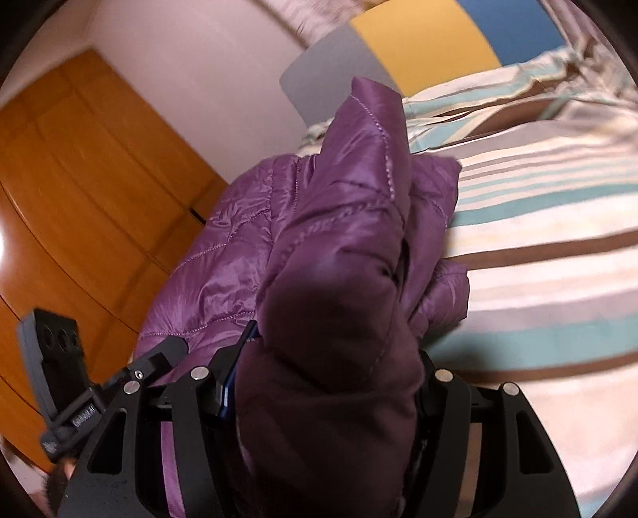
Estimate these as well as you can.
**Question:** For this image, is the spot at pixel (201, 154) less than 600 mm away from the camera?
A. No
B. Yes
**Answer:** A.

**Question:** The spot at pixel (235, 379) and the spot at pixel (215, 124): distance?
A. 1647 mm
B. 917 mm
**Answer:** A.

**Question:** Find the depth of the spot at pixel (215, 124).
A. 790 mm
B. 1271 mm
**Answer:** B.

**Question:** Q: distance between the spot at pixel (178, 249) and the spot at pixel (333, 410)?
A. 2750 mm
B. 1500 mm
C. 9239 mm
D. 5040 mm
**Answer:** B.

